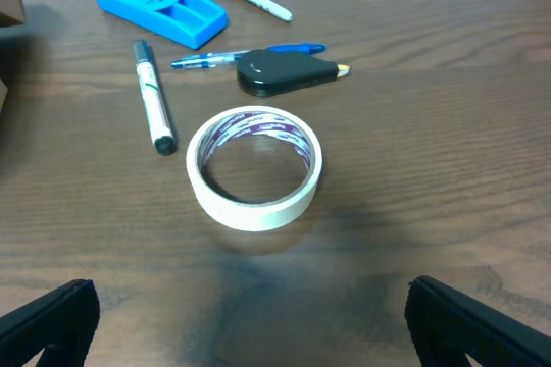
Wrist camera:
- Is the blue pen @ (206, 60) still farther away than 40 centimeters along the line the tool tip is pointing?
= no
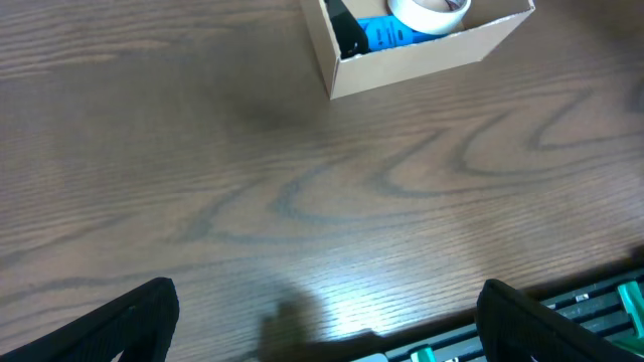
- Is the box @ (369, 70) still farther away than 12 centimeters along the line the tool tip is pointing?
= yes
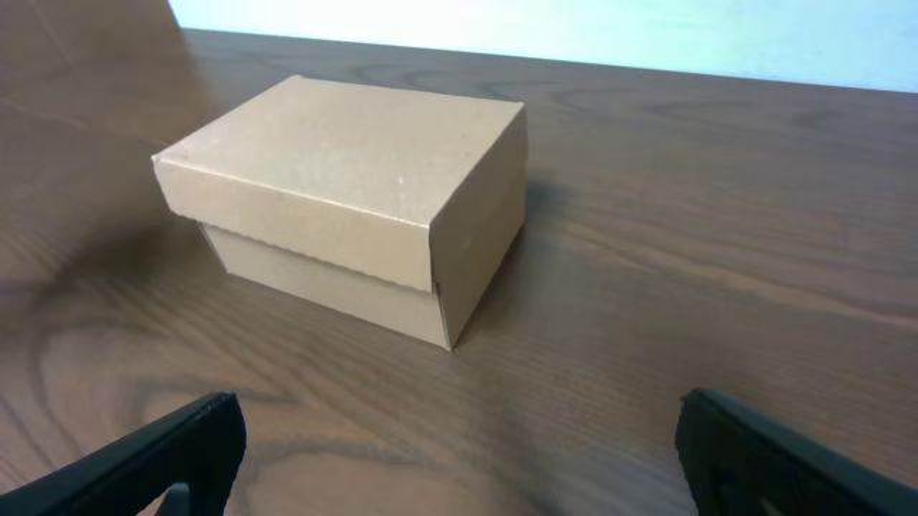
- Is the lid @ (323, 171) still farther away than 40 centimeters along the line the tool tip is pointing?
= no
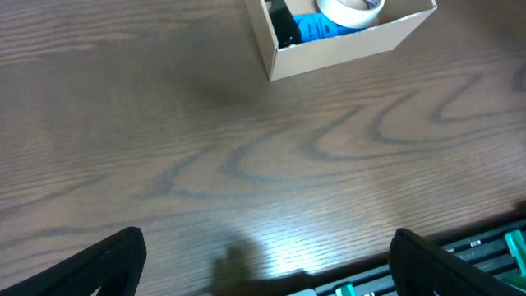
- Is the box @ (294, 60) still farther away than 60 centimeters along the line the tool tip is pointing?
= no
